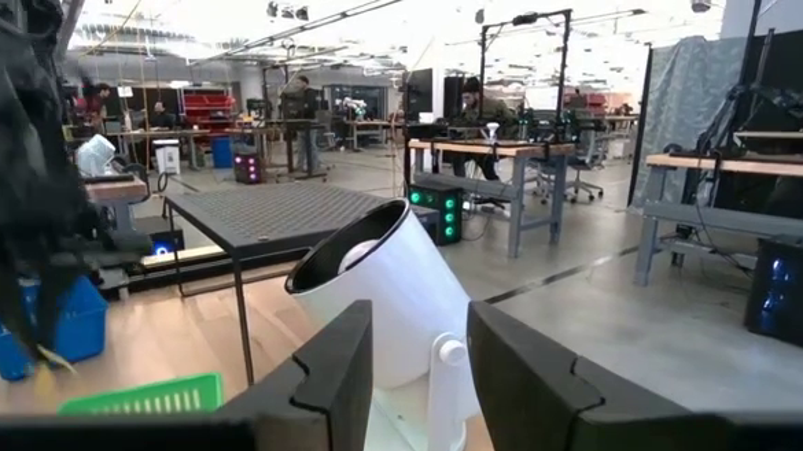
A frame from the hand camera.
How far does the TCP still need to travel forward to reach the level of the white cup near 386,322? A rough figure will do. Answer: 6 inches
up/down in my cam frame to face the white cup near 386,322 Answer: Down
